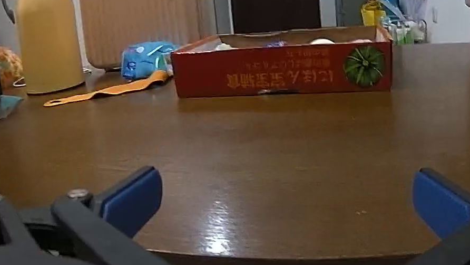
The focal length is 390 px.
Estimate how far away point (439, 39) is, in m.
2.022
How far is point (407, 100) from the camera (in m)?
0.493
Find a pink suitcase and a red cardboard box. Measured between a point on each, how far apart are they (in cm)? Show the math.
Pink suitcase: at (145, 1), depth ≈ 84.6 cm
Red cardboard box: at (359, 58), depth ≈ 53.3 cm
Gap in the image plane ≈ 45.1 cm
Depth gap = 84.6 - 53.3 = 31.3 cm
Total distance = sqrt(gap in the image plane^2 + depth gap^2) = sqrt(45.1^2 + 31.3^2) = 54.9 cm
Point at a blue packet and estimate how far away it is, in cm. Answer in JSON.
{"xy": [143, 58], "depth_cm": 76.0}
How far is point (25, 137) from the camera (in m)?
0.438
